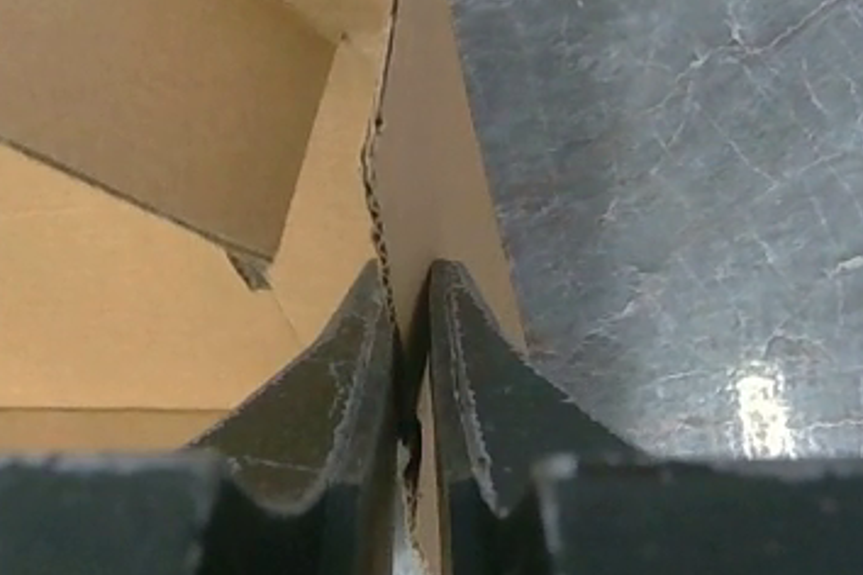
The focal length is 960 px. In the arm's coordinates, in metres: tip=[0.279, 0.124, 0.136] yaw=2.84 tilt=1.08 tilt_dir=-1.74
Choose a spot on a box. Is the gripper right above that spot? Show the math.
Box: pixel (37, 140)
Going straight down, the gripper lands at: (527, 307)
Gap right in the image ≈ -0.043 m
Gap up in the image ≈ 0.018 m
Image right, in the arm's axes = (cos(yaw), sin(yaw)) = (cos(2.84), sin(2.84)) = (-0.955, 0.297)
Image up, in the arm's axes = (-sin(yaw), cos(yaw)) = (-0.297, -0.955)
Move = gap right * image right + gap up * image up = -0.043 * (-0.955, 0.297) + 0.018 * (-0.297, -0.955) = (0.036, -0.030) m
New position = tip + move = (0.279, 0.124) + (0.036, -0.030) = (0.315, 0.094) m
Distance to move = sqrt(0.036^2 + (-0.030)^2) = 0.047 m
Lined up (within 0.02 m)? 0.047 >= 0.02, so no
